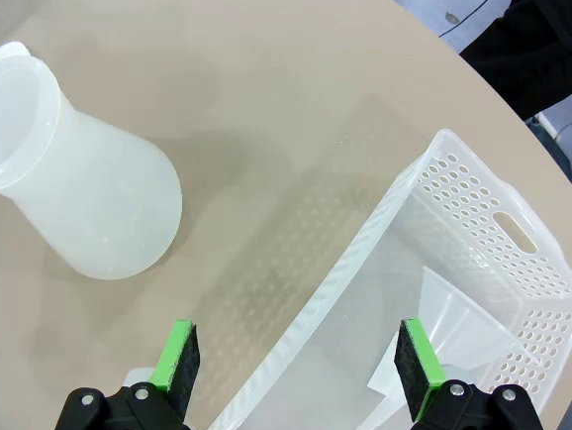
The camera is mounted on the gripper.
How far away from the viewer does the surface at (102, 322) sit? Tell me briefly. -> 236 millimeters.
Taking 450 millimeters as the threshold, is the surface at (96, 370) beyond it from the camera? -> nope
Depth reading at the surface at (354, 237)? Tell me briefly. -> Roughly 278 millimeters from the viewpoint.
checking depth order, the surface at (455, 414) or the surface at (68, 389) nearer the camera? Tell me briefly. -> Closer: the surface at (455, 414)
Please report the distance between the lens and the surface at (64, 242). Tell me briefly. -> Close to 165 millimeters.
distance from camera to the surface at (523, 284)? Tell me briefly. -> 285 millimeters from the camera.
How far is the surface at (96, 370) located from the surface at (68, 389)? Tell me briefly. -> Roughly 33 millimeters in a straight line.
